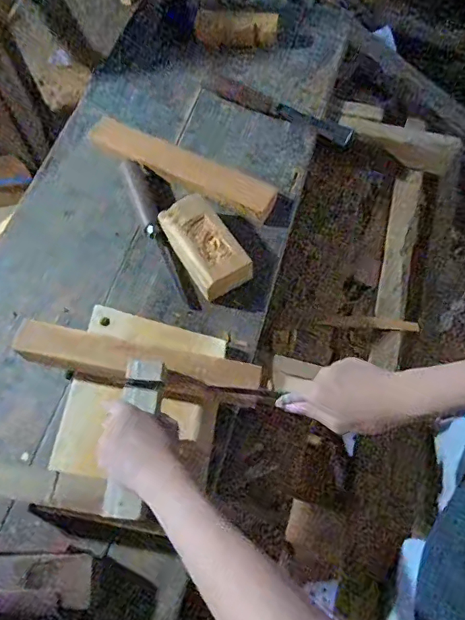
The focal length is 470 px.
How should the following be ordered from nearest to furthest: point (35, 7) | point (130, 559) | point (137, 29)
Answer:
point (130, 559) < point (137, 29) < point (35, 7)

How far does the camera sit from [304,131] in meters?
0.769

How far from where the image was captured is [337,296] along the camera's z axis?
729 mm

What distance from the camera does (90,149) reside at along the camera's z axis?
0.747m

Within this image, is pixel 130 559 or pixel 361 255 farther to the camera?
pixel 361 255

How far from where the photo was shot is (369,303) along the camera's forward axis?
72.9cm

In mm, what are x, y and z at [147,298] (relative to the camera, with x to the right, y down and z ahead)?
(-117, -16, 639)

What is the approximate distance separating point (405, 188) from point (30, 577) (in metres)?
0.764

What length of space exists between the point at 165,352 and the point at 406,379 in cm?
26.9

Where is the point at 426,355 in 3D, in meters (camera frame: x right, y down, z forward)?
(0.290, 0.068, 0.698)

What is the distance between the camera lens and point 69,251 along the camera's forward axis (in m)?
0.687

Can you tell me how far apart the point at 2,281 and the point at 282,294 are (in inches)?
16.30

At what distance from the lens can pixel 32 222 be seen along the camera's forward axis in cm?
72.5

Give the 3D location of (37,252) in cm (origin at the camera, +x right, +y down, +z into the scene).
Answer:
(-29.2, -8.6, 69.9)

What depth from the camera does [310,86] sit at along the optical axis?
2.669ft

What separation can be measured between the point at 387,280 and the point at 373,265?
33mm

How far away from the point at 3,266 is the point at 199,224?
0.306 m

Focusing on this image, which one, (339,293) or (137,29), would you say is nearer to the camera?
(339,293)

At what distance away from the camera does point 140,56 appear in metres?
0.836

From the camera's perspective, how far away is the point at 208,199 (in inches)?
27.56

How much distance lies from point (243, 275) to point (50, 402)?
0.297 meters

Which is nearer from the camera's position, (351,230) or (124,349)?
(124,349)

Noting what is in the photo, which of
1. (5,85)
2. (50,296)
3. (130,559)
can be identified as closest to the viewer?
(130,559)
